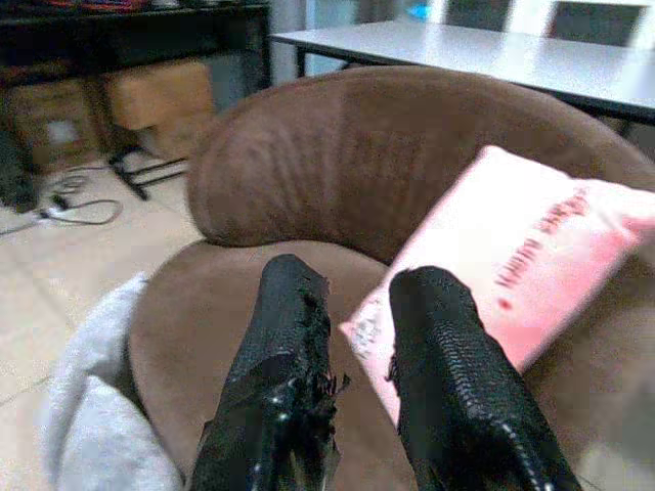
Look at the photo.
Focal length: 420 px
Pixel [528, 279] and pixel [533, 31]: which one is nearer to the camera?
pixel [528, 279]

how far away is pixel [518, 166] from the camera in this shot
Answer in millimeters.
532 mm

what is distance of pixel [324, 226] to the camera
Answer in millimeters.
911 mm

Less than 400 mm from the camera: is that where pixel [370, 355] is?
nope

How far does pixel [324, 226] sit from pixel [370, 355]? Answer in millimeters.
396 mm

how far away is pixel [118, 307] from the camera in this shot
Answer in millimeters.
793 mm

